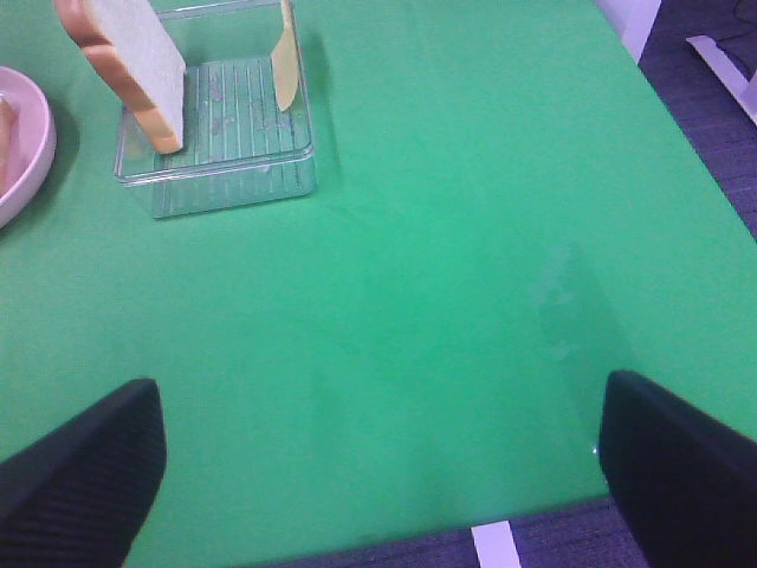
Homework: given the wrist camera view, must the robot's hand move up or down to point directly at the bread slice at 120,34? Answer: up
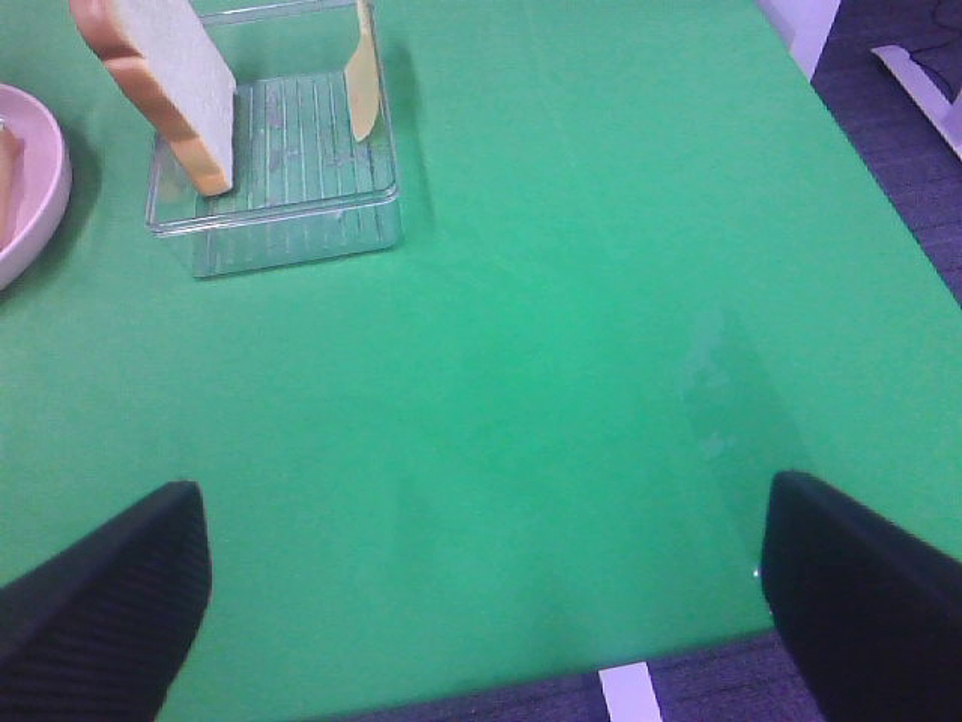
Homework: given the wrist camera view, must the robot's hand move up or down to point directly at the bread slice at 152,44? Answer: up
